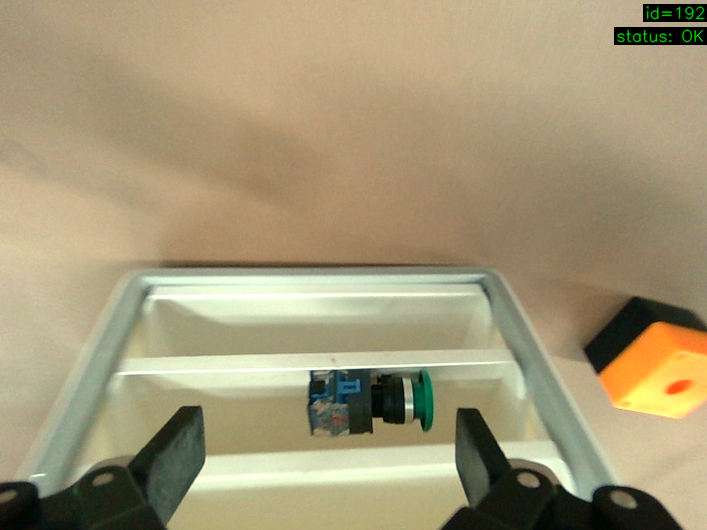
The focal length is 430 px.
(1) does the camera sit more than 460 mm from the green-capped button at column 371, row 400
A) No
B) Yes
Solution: A)
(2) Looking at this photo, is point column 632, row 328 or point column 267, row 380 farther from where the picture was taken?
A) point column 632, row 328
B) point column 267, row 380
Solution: A)
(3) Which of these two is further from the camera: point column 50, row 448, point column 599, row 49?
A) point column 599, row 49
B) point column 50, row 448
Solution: A)
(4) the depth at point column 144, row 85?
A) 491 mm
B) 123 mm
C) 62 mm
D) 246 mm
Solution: D)
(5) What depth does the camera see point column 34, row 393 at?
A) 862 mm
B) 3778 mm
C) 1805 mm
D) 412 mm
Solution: D)
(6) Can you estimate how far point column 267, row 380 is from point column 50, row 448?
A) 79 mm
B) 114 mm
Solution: B)
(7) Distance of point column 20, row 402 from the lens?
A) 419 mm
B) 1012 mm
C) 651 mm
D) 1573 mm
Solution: A)
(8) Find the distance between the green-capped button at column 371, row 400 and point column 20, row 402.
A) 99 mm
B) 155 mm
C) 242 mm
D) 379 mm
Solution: D)
